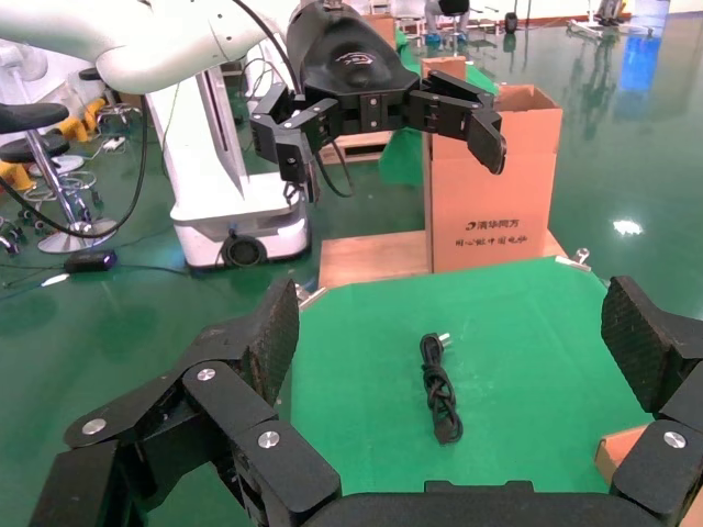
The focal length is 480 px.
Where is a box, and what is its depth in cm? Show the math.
Position in the image: (486, 208)
Edges: (425, 180), (553, 175)
Apparent size = √((553 - 425)² + (180 - 175)²) = 128 px
Actual size ≈ 44.6 cm
Distance from the camera = focal length × actual size / apparent size = 480 × 44.6 / 128 = 167.2 cm
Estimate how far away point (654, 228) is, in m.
2.344
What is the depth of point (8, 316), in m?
2.136
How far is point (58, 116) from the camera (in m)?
2.447
